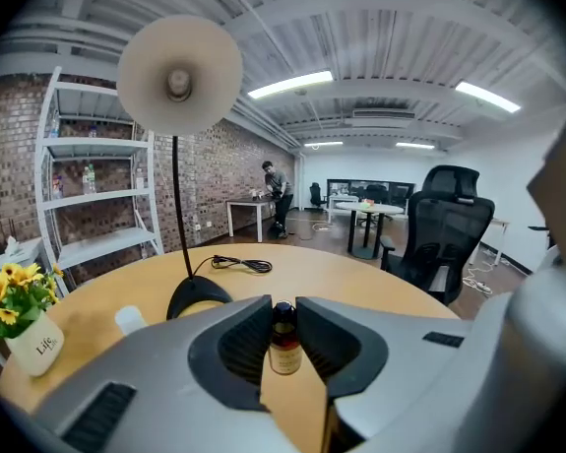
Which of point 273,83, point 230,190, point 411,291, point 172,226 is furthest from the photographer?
point 230,190

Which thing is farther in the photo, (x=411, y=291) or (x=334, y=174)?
(x=334, y=174)

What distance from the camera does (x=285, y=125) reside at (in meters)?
3.86

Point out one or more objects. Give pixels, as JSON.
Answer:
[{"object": "small brown bottle", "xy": [283, 344]}]

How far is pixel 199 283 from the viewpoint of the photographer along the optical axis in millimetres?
334

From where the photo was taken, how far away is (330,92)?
2.00m

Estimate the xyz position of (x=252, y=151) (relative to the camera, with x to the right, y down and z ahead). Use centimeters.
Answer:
(-74.9, -184.9, 334.1)

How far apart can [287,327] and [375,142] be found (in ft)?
19.33

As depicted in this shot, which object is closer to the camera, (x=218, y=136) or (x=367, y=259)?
(x=367, y=259)

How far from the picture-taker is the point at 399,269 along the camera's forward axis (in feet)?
2.54

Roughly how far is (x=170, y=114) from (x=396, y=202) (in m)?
6.28

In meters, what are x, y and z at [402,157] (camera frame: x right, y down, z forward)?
(4.175, -2.372, 4.053)

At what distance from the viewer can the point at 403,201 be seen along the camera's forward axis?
455.8 cm

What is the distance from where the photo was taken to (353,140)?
172.29 inches

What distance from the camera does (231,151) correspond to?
2.72 m

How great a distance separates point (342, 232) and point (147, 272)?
3.48 meters

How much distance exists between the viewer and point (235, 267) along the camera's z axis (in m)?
0.46

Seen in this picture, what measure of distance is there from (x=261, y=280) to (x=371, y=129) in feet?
16.07
